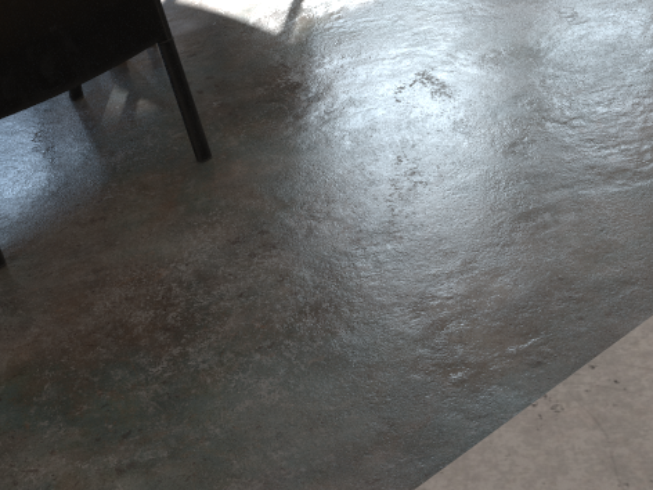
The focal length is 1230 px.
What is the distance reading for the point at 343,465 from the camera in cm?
225

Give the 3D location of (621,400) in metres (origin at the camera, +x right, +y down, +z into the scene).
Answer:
(0.20, 0.11, 0.87)

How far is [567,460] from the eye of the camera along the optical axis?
831 millimetres

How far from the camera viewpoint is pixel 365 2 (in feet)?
13.7

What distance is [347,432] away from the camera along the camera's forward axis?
2330 mm

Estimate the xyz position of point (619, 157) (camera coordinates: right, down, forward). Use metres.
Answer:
(0.71, -0.21, 3.04)

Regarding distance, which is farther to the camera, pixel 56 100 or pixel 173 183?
pixel 56 100

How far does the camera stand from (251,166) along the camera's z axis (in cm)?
330

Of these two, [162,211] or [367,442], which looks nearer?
[367,442]

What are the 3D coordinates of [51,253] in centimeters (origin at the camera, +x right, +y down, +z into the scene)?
(-70, 2, 307)

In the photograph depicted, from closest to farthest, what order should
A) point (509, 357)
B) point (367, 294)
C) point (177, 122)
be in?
point (509, 357) → point (367, 294) → point (177, 122)

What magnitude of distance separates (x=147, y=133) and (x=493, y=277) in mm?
1310

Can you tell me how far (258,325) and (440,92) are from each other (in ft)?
3.70

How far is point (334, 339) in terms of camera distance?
2.58 m

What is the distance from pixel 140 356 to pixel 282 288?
0.36 meters

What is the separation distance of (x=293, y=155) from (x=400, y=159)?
0.99ft

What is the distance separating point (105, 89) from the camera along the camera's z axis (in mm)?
3897

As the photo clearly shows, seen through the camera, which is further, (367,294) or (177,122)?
(177,122)

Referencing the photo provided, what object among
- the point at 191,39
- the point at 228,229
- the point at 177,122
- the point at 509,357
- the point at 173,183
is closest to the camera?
the point at 509,357

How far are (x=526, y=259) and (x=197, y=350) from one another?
748 mm

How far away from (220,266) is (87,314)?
333 millimetres

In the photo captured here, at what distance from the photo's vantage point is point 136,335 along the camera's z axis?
2706 millimetres

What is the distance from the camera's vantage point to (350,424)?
2.35 metres
